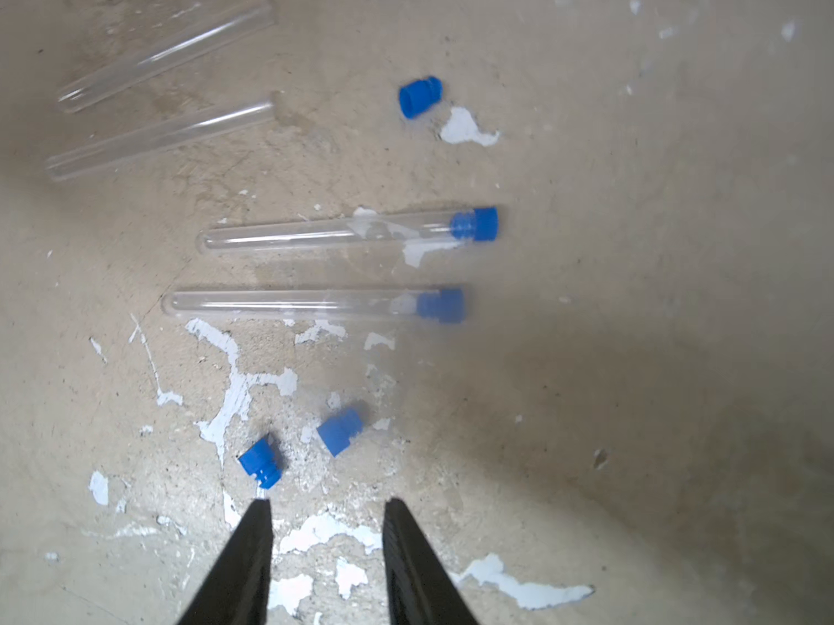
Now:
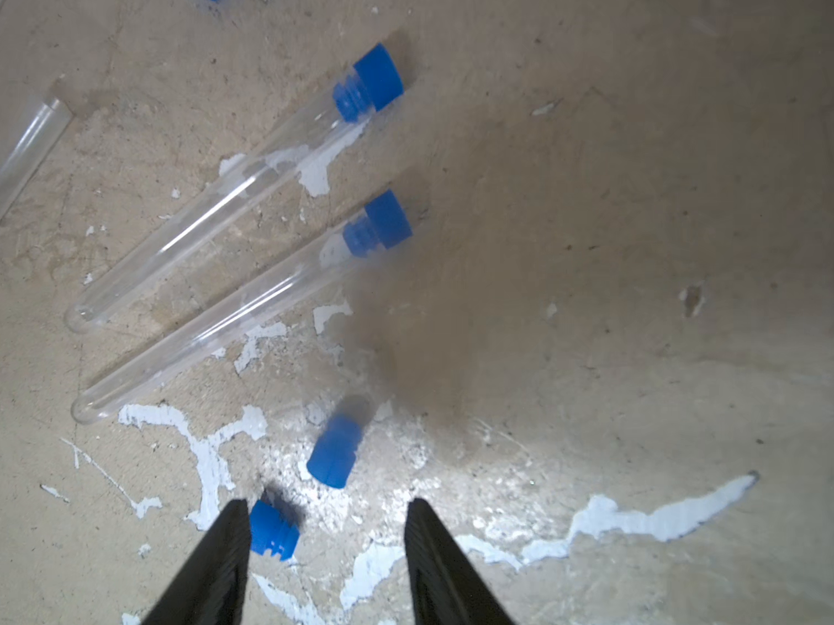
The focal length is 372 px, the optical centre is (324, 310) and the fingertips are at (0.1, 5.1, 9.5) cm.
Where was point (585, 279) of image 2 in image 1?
[545, 410]
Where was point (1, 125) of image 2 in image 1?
[220, 90]
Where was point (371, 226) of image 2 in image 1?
[438, 303]
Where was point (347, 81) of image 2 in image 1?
[466, 215]
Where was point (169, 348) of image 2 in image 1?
[254, 299]
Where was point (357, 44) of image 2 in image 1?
[477, 197]
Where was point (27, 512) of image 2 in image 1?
[65, 352]
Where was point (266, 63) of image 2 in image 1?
[418, 171]
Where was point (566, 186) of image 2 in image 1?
[559, 350]
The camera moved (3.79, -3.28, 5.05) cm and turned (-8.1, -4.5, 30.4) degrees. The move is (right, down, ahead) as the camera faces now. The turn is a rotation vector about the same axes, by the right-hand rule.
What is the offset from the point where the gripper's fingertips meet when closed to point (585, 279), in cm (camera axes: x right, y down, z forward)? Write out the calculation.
In image 1: (545, 410)
Lens distortion: small, but non-square pixels can throw off triangulation
Depth: about 11.9 cm
Right of the camera = (x - centre x) * depth / focal length = (585 - 324) * 11.9 / 372 = 8.3 cm
Down from the camera = (y - centre y) * depth / focal length = (279 - 310) * 11.9 / 372 = -1.0 cm
From the fingertips = (right, down, depth) - fingertips = (8.3, -1.0, 11.9) - (0.1, 5.1, 9.5) = (8.2, -6.1, 2.4) cm
Would the fingertips close on that exact spot? no
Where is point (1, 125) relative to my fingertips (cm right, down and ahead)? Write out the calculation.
In image 1: (220, 90)
Lens distortion: small, but non-square pixels can throw off triangulation
Depth: about 17.3 cm
Right of the camera: about -15.1 cm
Down from the camera: about -8.1 cm
From the fingertips = (right, down, depth) - fingertips = (-15.1, -8.1, 17.3) - (0.1, 5.1, 9.5) = (-15.2, -13.2, 7.8) cm
Would the fingertips close on that exact spot? no
